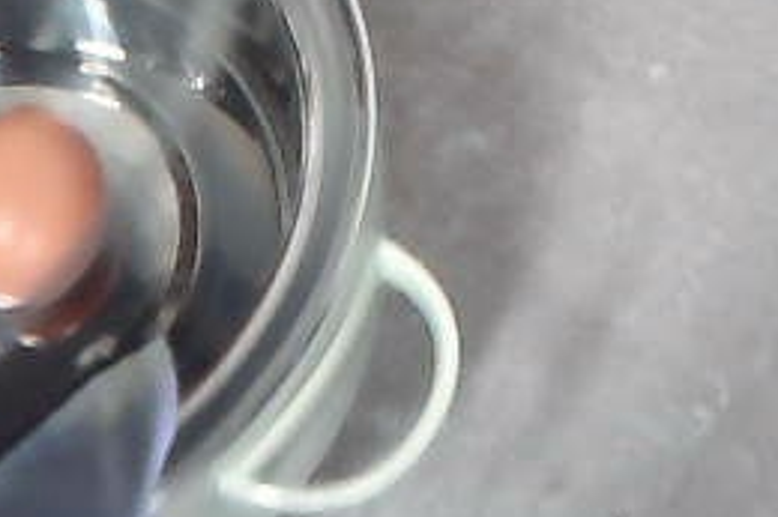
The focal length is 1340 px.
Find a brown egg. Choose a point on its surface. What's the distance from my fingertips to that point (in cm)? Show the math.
Where the fingertips would meet: pixel (537, 333), depth ≈ 13.4 cm
Brown egg: pixel (25, 198), depth ≈ 37.3 cm
Forward = object depth − fingertip depth = 37.3 − 13.4 = 23.9 cm
Right of the fingertips ≈ -14.1 cm
Down from the fingertips ≈ 0.9 cm
Straight-line distance = √(forward² + right² + down²) = √(23.9² + (-14.1)² + 0.9²) = 27.8 cm
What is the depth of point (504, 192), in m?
0.482
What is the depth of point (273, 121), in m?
0.403
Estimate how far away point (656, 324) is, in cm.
46.8
